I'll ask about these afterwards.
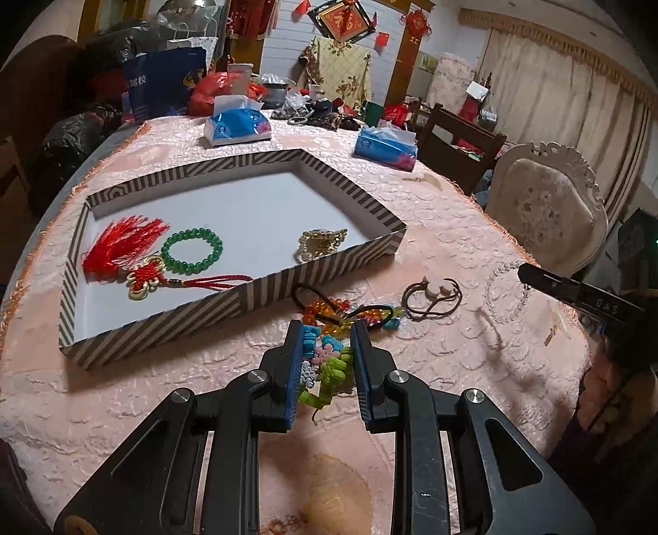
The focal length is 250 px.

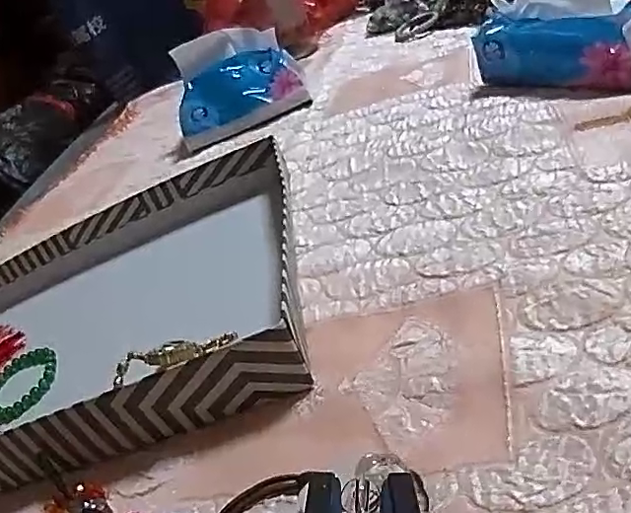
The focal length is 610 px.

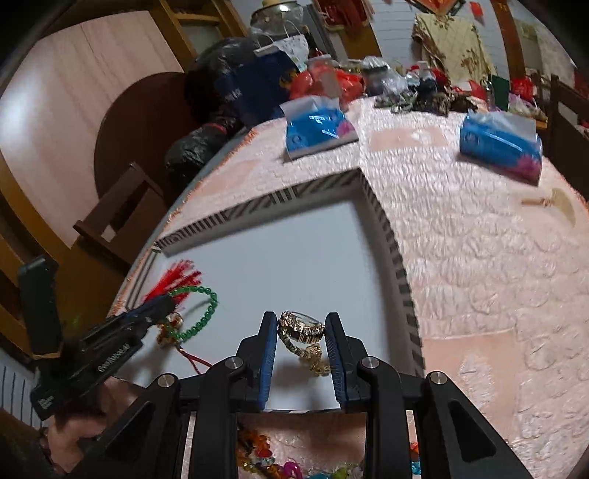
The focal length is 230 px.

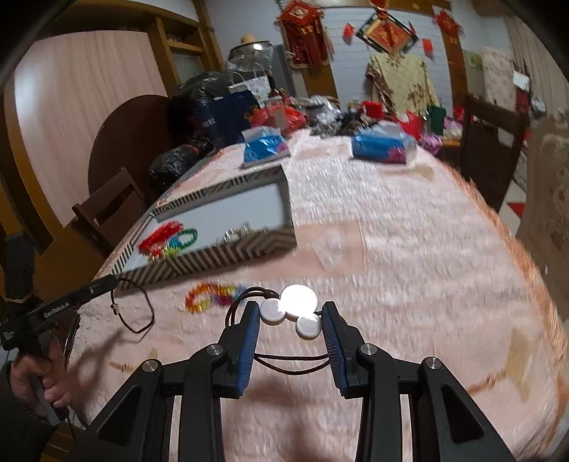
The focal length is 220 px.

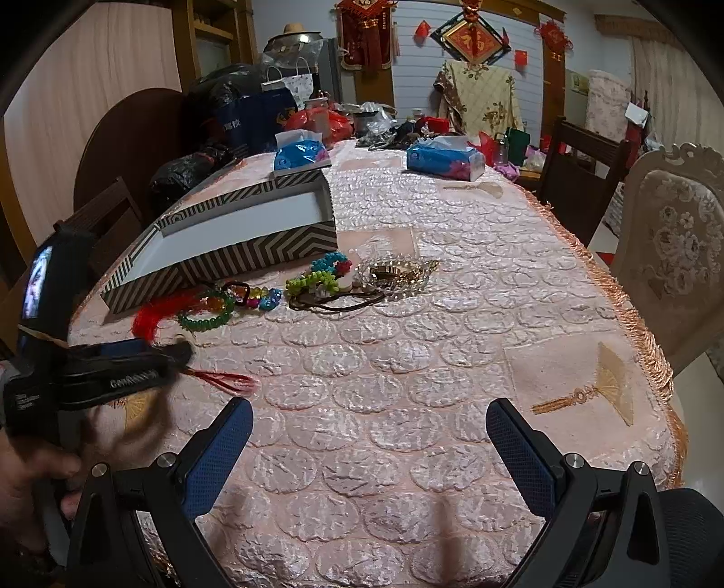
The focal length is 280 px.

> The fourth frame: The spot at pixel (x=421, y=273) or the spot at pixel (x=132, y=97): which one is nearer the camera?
the spot at pixel (x=421, y=273)
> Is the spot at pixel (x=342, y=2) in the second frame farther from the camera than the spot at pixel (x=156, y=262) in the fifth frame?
yes
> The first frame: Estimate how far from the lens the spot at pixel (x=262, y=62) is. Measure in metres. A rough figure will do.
about 1.97 metres
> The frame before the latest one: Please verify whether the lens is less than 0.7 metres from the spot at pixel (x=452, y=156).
no
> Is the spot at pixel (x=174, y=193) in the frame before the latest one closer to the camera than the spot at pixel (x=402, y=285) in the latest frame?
no
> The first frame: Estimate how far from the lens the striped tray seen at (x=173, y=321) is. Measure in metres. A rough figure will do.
about 0.14 metres
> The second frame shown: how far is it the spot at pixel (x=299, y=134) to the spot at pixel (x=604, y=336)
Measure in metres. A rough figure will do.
about 0.36 metres
